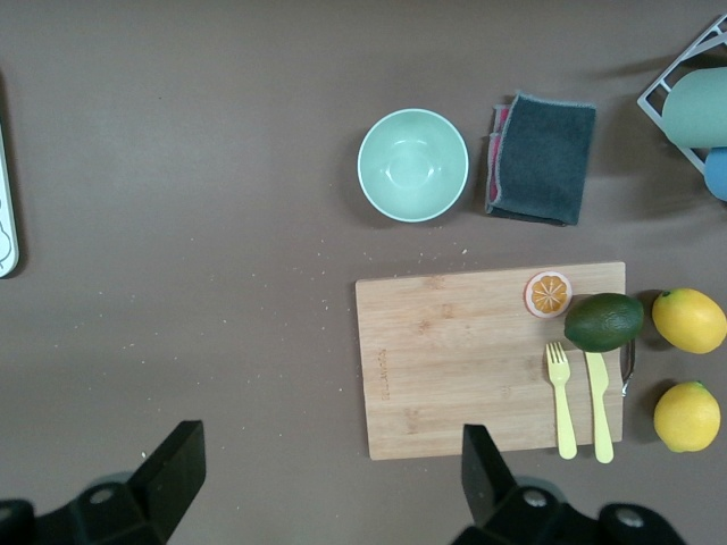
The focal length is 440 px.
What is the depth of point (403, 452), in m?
0.570
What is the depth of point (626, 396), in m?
0.571
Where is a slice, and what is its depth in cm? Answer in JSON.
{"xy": [549, 292], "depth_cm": 53.0}
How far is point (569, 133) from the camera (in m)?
0.504
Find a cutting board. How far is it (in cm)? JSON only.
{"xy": [452, 343], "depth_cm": 54.6}
